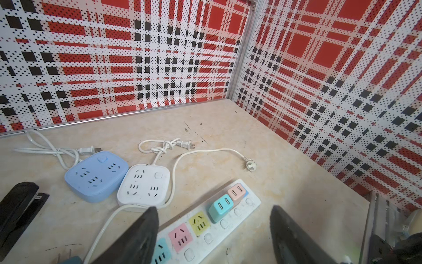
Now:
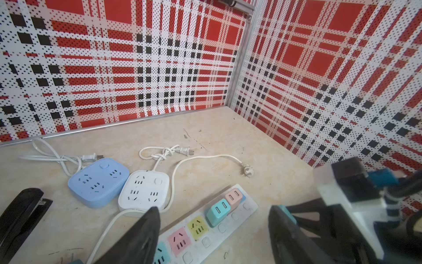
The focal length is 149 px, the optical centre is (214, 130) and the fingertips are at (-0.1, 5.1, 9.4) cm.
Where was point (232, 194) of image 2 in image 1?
[235, 189]
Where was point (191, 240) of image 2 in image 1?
[193, 236]
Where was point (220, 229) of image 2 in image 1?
[222, 225]
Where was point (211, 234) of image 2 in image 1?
[213, 230]
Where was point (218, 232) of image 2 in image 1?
[221, 228]
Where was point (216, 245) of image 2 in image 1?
[218, 241]
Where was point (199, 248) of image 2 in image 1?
[201, 244]
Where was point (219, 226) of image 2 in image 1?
[222, 221]
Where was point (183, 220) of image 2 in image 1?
[184, 216]
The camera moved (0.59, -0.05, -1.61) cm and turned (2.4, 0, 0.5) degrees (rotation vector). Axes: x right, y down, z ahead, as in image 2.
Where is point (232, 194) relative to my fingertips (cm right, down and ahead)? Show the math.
Same point in image 1: (235, 189)
Lens distortion: small
With the camera's turn undone = (235, 189) rotated by (-2.4, 0, -0.5) degrees = (236, 196)
Disparity in x = 236 − 232 = 4 px, too small to triangulate
Estimated depth ≈ 33.0 cm
Right of the camera ≈ 4.0 cm
Down from the camera ≈ 13.3 cm
From the fingertips = (right, down, depth) − fingertips = (4.0, 13.3, 33.0) − (-0.1, 5.1, 9.4) = (4.1, 8.2, 23.6) cm
Would the fingertips close on that exact spot? no
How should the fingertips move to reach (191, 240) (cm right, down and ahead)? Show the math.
Same point in image 1: (193, 236)
Lens distortion: small
With the camera's turn undone = (193, 236) rotated by (-2.4, 0, -0.5) degrees = (193, 246)
Disparity in y = 246 − 240 = 6 px, too small to triangulate
Estimated depth ≈ 28.5 cm
Right of the camera ≈ -4.3 cm
Down from the camera ≈ 19.7 cm
From the fingertips = (right, down, depth) − fingertips = (-4.3, 19.7, 28.5) − (-0.1, 5.1, 9.4) = (-4.2, 14.6, 19.1) cm
Would the fingertips close on that exact spot? no
